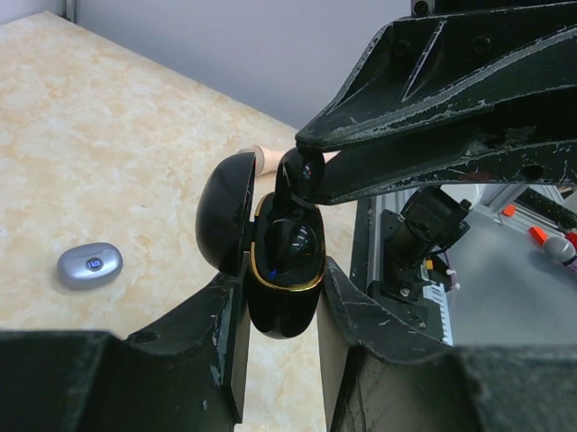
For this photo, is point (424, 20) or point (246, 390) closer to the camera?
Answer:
point (424, 20)
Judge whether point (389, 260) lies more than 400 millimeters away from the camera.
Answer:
Yes
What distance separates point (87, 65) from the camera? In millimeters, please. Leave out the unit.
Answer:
686
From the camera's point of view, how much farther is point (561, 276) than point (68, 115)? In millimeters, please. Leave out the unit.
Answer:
226
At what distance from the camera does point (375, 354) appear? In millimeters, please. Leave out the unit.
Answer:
61
